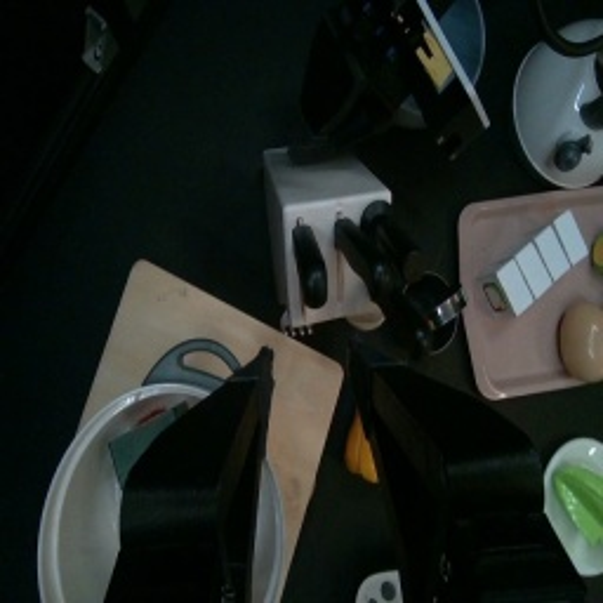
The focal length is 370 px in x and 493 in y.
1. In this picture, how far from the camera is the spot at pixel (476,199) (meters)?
0.370 m
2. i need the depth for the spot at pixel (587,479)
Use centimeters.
34.0 cm
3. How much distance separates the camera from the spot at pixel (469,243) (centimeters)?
36.2 cm
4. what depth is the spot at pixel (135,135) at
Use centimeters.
33.9 cm
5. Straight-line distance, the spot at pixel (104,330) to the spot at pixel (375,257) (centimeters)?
26.0 cm
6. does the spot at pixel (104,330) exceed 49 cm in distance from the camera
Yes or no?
no
